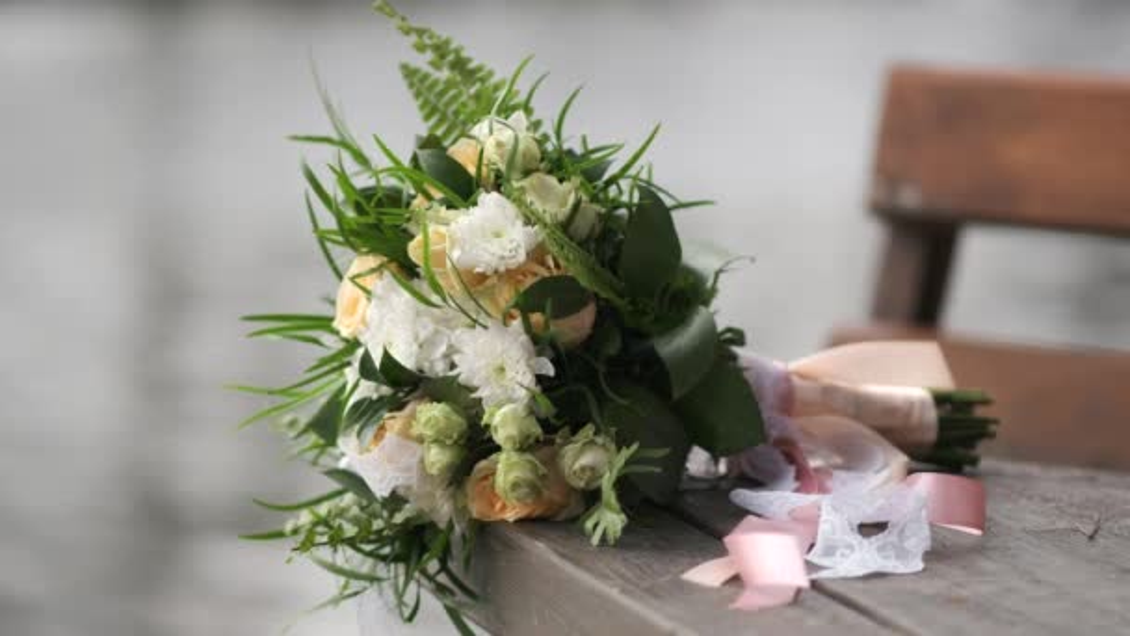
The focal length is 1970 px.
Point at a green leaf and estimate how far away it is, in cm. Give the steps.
Position in the image: (649, 434)
Opposite edges: (621, 380), (673, 495)
Apparent size = √((673 − 621)² + (495 − 380)²) = 126 px
True size ≈ 7.1 cm
Depth = focal length × true size / apparent size = 1970 × 7.1 / 126 = 111.0 cm
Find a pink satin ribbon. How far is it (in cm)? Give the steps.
Position in the image: (794, 540)
Opposite edges: (683, 577), (984, 488)
Apparent size = √((984 − 683)² + (577 − 488)²) = 314 px
True size ≈ 16.4 cm
Depth = focal length × true size / apparent size = 1970 × 16.4 / 314 = 102.9 cm
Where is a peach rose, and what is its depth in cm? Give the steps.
Position in the image: (538, 508)
Opposite edges: (467, 493), (578, 493)
Apparent size = 578 − 467 = 111 px
True size ≈ 6.2 cm
Depth = focal length × true size / apparent size = 1970 × 6.2 / 111 = 110.0 cm
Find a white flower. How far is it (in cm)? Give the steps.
Position in the image: (499, 363)
Opposite edges: (454, 341), (536, 382)
Apparent size = √((536 − 454)² + (382 − 341)²) = 92 px
True size ≈ 5.0 cm
Depth = focal length × true size / apparent size = 1970 × 5.0 / 92 = 107.1 cm
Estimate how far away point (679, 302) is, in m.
1.151
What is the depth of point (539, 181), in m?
1.101
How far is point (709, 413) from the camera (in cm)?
114.0
